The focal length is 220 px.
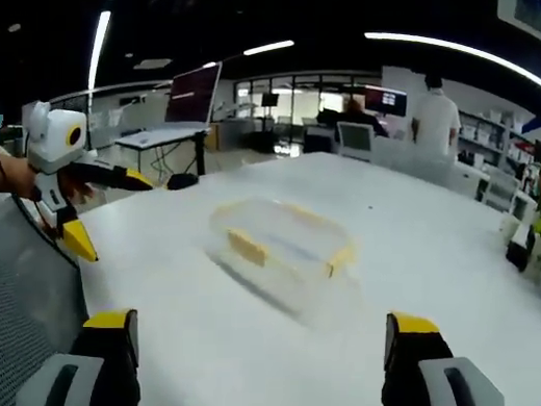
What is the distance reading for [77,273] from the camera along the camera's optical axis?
23.7 centimetres

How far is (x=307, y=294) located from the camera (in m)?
0.253

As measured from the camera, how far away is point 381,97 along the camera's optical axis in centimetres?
270.7

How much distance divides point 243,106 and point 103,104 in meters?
3.818

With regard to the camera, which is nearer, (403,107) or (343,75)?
(403,107)

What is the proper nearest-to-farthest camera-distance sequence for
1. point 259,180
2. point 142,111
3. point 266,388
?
point 266,388, point 259,180, point 142,111

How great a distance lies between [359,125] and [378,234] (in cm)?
194.6

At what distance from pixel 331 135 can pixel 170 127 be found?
3978mm

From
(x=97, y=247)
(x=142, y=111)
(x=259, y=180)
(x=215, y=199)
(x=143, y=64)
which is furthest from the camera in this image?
(x=142, y=111)

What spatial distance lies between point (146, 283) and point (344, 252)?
0.252 metres

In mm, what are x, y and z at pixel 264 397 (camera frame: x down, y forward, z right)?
(162, 132, -2)

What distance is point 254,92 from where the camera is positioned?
5620mm

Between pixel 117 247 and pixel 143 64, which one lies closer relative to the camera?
pixel 117 247

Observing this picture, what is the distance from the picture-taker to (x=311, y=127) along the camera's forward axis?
464.0cm

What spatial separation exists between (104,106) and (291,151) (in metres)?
4.980

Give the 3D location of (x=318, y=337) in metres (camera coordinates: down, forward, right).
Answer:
(0.138, 0.193, 0.052)

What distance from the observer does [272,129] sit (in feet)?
17.562

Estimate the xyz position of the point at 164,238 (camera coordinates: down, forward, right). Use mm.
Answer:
(61, 348, -183)

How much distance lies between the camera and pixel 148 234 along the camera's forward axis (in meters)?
0.356

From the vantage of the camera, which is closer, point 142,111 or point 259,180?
point 259,180

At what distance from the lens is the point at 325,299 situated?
24.5 centimetres

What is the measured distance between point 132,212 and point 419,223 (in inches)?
26.70

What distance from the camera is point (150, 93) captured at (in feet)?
15.866
